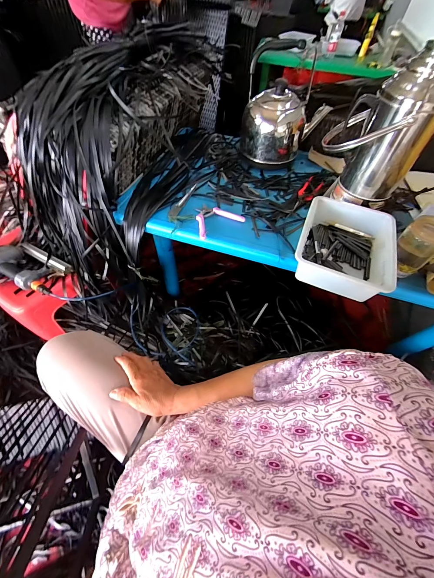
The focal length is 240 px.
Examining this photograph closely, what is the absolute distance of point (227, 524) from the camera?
0.161 metres

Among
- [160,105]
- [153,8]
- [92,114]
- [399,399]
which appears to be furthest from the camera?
[153,8]

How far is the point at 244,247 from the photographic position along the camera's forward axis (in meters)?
0.645

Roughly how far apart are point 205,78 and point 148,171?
52.5cm

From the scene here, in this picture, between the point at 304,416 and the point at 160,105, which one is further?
the point at 160,105

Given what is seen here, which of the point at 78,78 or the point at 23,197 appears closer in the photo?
the point at 78,78

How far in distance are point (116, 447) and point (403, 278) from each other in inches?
29.35

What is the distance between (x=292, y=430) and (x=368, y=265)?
54.6 cm

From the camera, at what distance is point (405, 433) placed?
13.7cm

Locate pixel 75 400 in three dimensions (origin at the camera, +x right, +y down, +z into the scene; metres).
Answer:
(-0.277, 0.218, 0.478)

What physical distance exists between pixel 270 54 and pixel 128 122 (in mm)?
2002

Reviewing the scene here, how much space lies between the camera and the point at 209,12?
1.458 meters

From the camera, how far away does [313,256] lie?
61.5cm

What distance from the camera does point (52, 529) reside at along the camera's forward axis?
66.9 cm

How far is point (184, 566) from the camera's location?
0.538 ft

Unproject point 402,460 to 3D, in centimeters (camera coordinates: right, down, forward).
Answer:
(10.1, 9.3, 13.2)

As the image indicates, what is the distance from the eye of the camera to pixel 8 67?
1.291 meters

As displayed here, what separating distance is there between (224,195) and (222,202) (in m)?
0.042

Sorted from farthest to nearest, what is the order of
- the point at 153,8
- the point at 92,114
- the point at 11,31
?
the point at 153,8 → the point at 11,31 → the point at 92,114

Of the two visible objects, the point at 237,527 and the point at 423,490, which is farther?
the point at 237,527

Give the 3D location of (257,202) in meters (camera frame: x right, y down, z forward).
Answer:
(0.124, -0.263, 0.743)

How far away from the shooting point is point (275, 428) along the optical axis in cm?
21.0

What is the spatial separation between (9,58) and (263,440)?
2058mm
